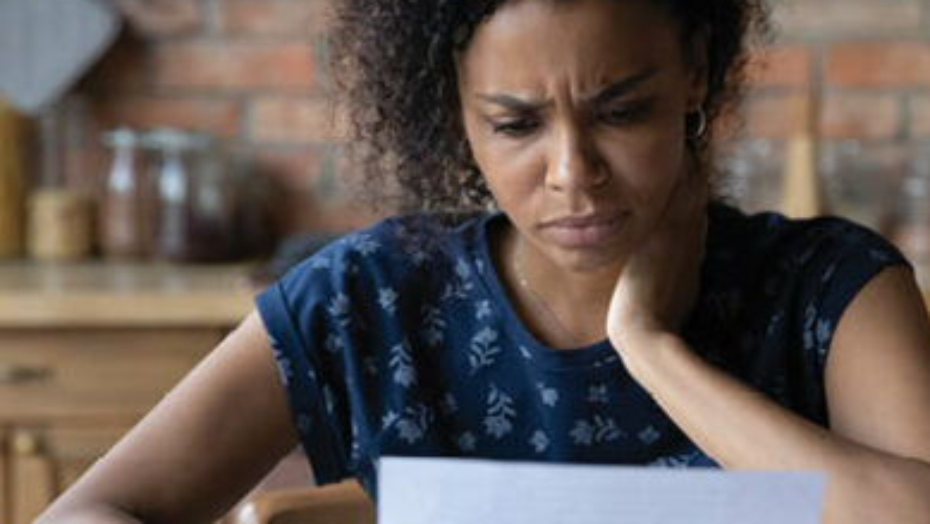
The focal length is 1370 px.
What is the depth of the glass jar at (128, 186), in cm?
236.7
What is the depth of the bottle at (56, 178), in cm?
244.3
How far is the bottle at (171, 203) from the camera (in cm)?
232.8
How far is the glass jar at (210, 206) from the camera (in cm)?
232.6
